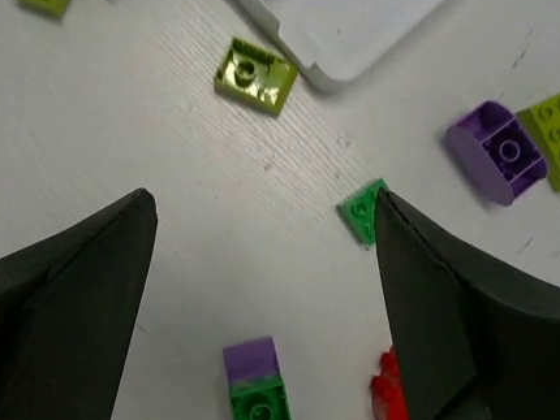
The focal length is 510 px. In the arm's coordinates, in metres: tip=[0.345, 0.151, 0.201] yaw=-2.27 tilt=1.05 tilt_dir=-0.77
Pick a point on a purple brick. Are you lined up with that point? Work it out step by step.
Purple brick: pixel (252, 360)
Where the gripper would land if it went straight down: (240, 213)
Error right in the picture ≈ 0.009 m
Error up in the picture ≈ -0.089 m
Picture right, in the arm's axes = (cos(yaw), sin(yaw)) = (cos(-2.27), sin(-2.27)) = (-0.644, -0.765)
Picture up, in the arm's axes = (-sin(yaw), cos(yaw)) = (0.765, -0.644)
Move = error right · picture right + error up · picture up = 0.009 · (-0.644, -0.765) + (-0.089) · (0.765, -0.644) = (-0.074, 0.050) m
New position = tip + move = (0.345, 0.151) + (-0.074, 0.050) = (0.271, 0.201) m
Distance to move = √((-0.074)² + 0.050²) = 0.089 m
Lined up (within 0.02 m)? 0.089 ≥ 0.02, so no
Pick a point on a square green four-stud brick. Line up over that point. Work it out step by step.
Square green four-stud brick: pixel (356, 208)
Where the gripper would land if it went straight down: (240, 213)
Error right in the picture ≈ 0.074 m
Error up in the picture ≈ 0.004 m
Picture right, in the arm's axes = (cos(yaw), sin(yaw)) = (cos(-2.27), sin(-2.27)) = (-0.644, -0.765)
Picture up, in the arm's axes = (-sin(yaw), cos(yaw)) = (0.765, -0.644)
Move = error right · picture right + error up · picture up = 0.074 · (-0.644, -0.765) + 0.004 · (0.765, -0.644) = (-0.045, -0.059) m
New position = tip + move = (0.345, 0.151) + (-0.045, -0.059) = (0.300, 0.092) m
Distance to move = √((-0.045)² + (-0.059)²) = 0.074 m
Lined up to begin with (within 0.02 m)? 0.074 ≥ 0.02, so no
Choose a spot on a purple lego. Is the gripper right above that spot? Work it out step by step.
Purple lego: pixel (495, 150)
Where the gripper would land if it went straight down: (240, 213)
Error right in the picture ≈ 0.157 m
Error up in the picture ≈ 0.040 m
Picture right, in the arm's axes = (cos(yaw), sin(yaw)) = (cos(-2.27), sin(-2.27)) = (-0.644, -0.765)
Picture up, in the arm's axes = (-sin(yaw), cos(yaw)) = (0.765, -0.644)
Move = error right · picture right + error up · picture up = 0.157 · (-0.644, -0.765) + 0.040 · (0.765, -0.644) = (-0.071, -0.146) m
New position = tip + move = (0.345, 0.151) + (-0.071, -0.146) = (0.274, 0.005) m
Distance to move = √((-0.071)² + (-0.146)²) = 0.162 m
Lined up (within 0.02 m)? 0.162 ≥ 0.02, so no
